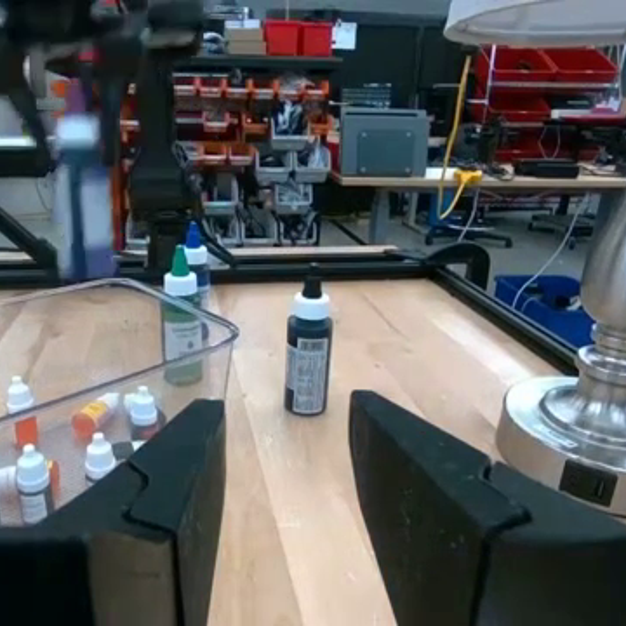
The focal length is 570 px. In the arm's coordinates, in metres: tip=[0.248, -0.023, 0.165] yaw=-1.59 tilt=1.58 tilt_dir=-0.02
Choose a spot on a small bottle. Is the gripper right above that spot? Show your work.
Small bottle: pixel (310, 320)
Going straight down, the gripper lands: below the image
Offset right in the image: about 0.048 m
Offset up in the image: about 0.291 m
Image right, in the arm's axes = (cos(yaw), sin(yaw)) = (cos(-1.59), sin(-1.59)) = (-0.019, -1.000)
Image up, in the arm's axes = (-sin(yaw), cos(yaw)) = (1.000, -0.019)
Move = offset right * image right + offset up * image up = 0.048 * (-0.019, -1.000) + 0.291 * (1.000, -0.019) = (0.290, -0.054) m
Target = tip + move = (0.248, -0.023) + (0.290, -0.054) = (0.538, -0.077) m
Distance to move = sqrt(0.290^2 + (-0.054)^2) = 0.295 m
Lined up (within 0.02 m)? 0.295 >= 0.02, so no
